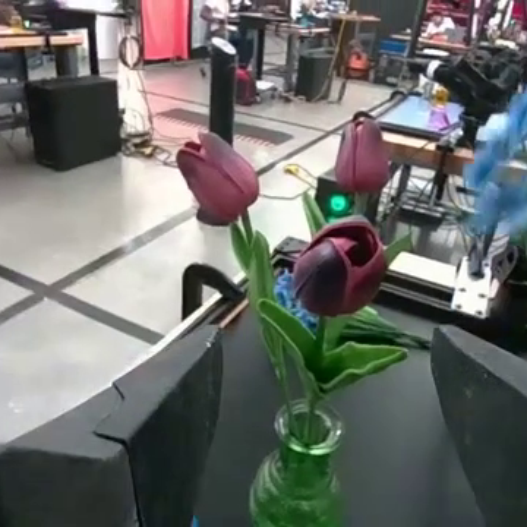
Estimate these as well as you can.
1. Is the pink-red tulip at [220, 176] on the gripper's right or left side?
Left.
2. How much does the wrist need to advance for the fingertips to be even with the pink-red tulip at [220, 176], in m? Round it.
0.15 m.
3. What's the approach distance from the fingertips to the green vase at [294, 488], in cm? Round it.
18 cm.
